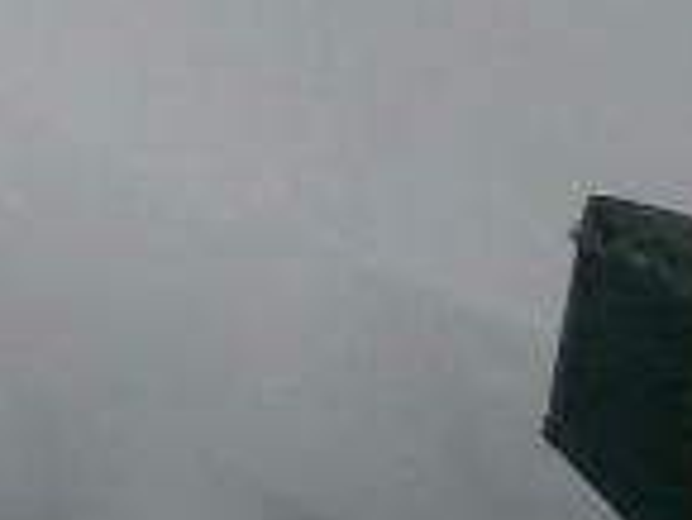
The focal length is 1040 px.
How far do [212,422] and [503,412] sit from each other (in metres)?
0.036

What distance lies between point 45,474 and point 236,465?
0.89 inches

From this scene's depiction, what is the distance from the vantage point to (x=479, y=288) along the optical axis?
14.6 centimetres

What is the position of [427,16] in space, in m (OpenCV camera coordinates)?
(0.012, -0.040, 0.177)

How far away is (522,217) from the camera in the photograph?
6.09 inches

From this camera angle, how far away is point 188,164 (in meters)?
0.150

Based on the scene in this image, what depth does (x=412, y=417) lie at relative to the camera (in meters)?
0.133

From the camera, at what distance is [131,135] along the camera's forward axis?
15.1cm

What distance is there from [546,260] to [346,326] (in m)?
0.030

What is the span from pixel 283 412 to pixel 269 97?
0.054m

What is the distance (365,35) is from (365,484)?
7.7cm

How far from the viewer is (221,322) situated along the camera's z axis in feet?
0.443

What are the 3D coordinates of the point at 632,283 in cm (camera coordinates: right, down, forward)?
(2.2, 0.2, 9.0)

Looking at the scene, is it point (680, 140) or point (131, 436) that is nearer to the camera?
point (131, 436)

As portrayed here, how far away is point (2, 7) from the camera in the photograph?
163 millimetres

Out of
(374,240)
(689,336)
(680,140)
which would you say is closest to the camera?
(689,336)

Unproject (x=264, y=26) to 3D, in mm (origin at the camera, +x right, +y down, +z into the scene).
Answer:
(-13, -38, 169)

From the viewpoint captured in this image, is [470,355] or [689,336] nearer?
[689,336]

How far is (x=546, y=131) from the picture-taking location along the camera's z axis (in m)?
0.166

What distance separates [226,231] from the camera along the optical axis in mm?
144

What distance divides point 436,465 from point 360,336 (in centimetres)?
1.9

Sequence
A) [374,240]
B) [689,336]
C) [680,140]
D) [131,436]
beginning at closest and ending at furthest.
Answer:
1. [689,336]
2. [131,436]
3. [374,240]
4. [680,140]

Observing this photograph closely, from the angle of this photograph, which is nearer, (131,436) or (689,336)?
(689,336)
